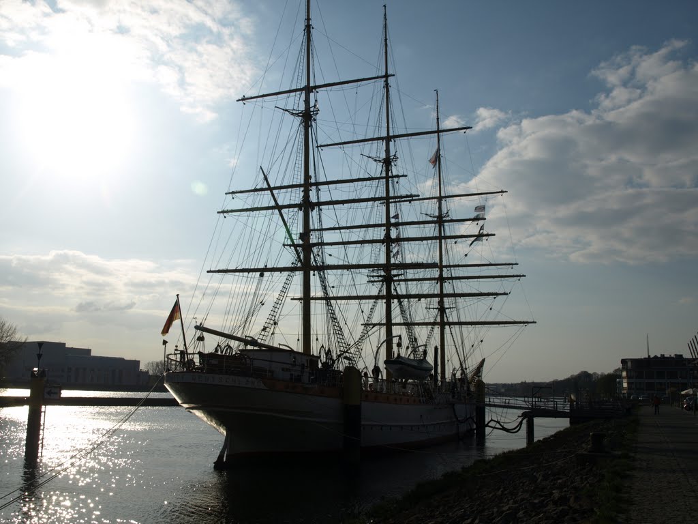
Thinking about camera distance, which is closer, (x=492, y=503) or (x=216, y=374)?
(x=492, y=503)

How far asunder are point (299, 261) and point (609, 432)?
67.3 ft

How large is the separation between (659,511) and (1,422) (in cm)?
5718

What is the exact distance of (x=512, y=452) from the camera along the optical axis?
3103 cm

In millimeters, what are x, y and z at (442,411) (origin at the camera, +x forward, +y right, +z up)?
(47500, 7573, -12034)

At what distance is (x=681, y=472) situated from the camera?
1563 cm

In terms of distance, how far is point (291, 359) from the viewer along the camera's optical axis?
100 feet

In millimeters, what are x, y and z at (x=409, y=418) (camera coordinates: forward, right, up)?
(39375, 4041, -10478)

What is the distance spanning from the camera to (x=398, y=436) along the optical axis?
3769 cm

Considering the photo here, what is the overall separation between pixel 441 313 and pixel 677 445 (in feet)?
133

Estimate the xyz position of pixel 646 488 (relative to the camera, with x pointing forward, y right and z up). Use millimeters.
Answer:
(13703, 6936, -5267)

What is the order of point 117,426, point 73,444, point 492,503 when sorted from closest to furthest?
point 492,503, point 73,444, point 117,426

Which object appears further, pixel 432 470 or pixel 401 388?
pixel 401 388

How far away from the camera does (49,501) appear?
22719 millimetres

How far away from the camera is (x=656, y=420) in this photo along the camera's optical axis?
36688 millimetres

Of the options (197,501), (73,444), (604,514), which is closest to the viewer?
(604,514)

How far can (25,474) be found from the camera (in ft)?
92.4

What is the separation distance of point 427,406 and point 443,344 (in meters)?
19.1

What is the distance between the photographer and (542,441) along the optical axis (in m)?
33.8

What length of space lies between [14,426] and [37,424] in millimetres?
21032

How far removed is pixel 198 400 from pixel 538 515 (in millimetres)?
19214

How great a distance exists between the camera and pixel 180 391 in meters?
29.1

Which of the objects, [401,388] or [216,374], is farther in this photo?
[401,388]
